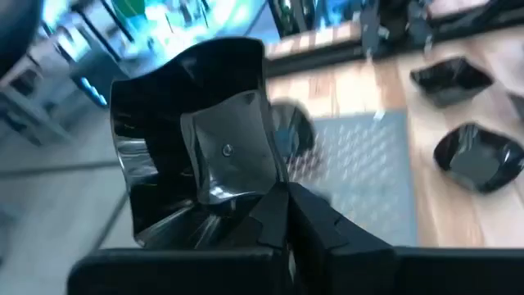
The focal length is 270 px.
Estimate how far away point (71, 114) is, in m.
3.190
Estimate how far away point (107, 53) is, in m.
3.129
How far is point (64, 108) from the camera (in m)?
3.117
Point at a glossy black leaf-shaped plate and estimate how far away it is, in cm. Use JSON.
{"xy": [479, 156], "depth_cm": 31.4}
